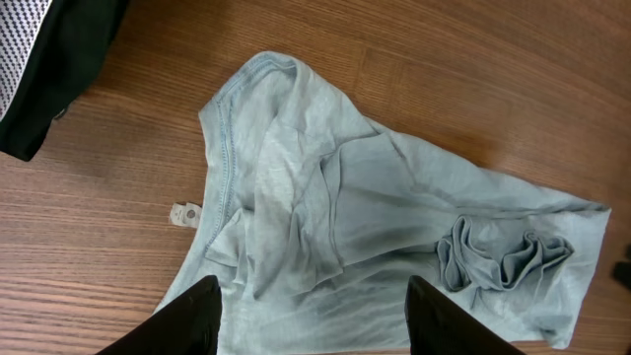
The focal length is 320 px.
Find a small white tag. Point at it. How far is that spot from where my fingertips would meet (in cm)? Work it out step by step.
Where the fingertips would meet: pixel (313, 292), depth ≈ 9.5 cm
Small white tag: pixel (184, 215), depth ≈ 23.9 cm
Forward = object depth − fingertip depth = 23.9 − 9.5 = 14.4 cm
Right of the fingertips ≈ -9.8 cm
Down from the fingertips ≈ -0.6 cm
Total distance = √(forward² + right² + down²) = √(14.4² + (-9.8)² + (-0.6)²) = 17.4 cm
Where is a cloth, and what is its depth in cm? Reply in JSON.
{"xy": [347, 208], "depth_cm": 27.9}
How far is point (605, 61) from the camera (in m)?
0.34
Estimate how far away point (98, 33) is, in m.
0.12
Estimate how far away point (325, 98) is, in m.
0.25
